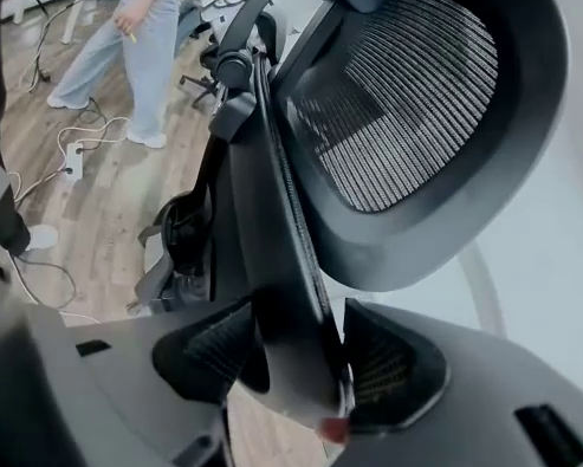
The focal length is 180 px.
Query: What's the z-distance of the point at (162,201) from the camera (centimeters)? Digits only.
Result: 100.7
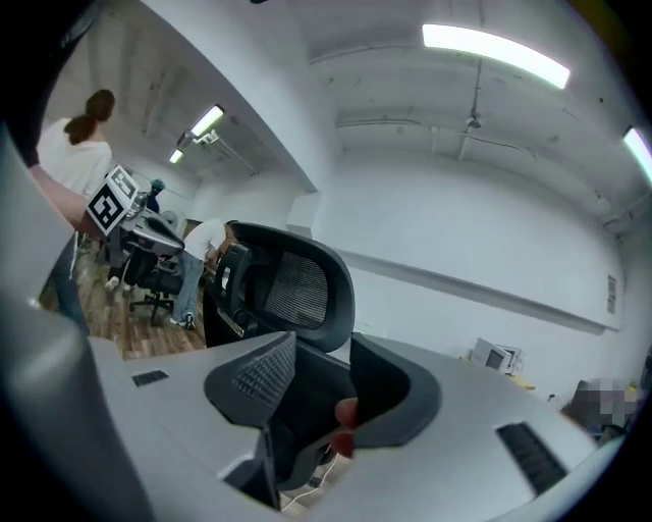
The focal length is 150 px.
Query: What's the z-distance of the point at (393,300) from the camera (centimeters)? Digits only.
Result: 166.5
